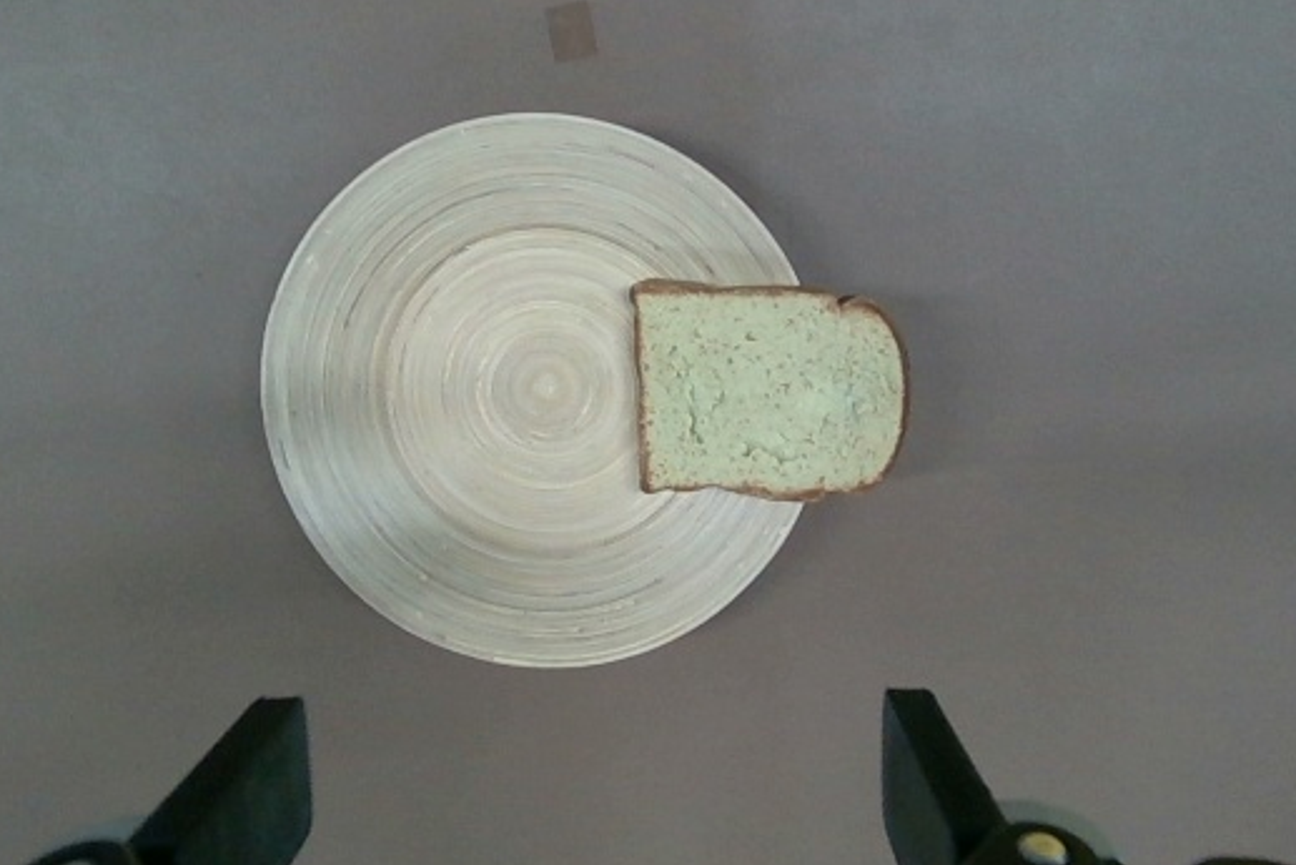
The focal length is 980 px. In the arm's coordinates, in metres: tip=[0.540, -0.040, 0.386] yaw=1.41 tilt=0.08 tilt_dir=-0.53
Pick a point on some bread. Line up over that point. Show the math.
Bread: at (765, 389)
Spot straight below the gripper: (662, 352)
Error right in the image ≈ 0.053 m
Error up in the image ≈ -0.018 m
Image right, in the arm's axes = (cos(yaw), sin(yaw)) = (cos(1.41), sin(1.41)) = (0.160, 0.987)
Image up, in the arm's axes = (-sin(yaw), cos(yaw)) = (-0.987, 0.160)
Move = error right × image right + error up × image up = 0.053 × (0.160, 0.987) + (-0.018) × (-0.987, 0.160) = (0.026, 0.049) m
New position = tip + move = (0.540, -0.040) + (0.026, 0.049) = (0.566, 0.009) m
Length of the move = √(0.026² + 0.049²) = 0.055 m
Lined up before moving (within 0.02 m)? 0.055 ≥ 0.02, so no
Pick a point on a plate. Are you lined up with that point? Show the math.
Plate: at (477, 384)
Spot straight below the gripper: (662, 352)
Error right in the image ≈ -0.105 m
Error up in the image ≈ -0.021 m
Image right, in the arm's axes = (cos(yaw), sin(yaw)) = (cos(1.41), sin(1.41)) = (0.160, 0.987)
Image up, in the arm's axes = (-sin(yaw), cos(yaw)) = (-0.987, 0.160)
Move = error right × image right + error up × image up = -0.105 × (0.160, 0.987) + (-0.021) × (-0.987, 0.160) = (0.004, -0.107) m
New position = tip + move = (0.540, -0.040) + (0.004, -0.107) = (0.544, -0.147) m
Length of the move = √(0.004² + (-0.107)²) = 0.107 m
Lined up (within 0.02 m)? 0.107 ≥ 0.02, so no
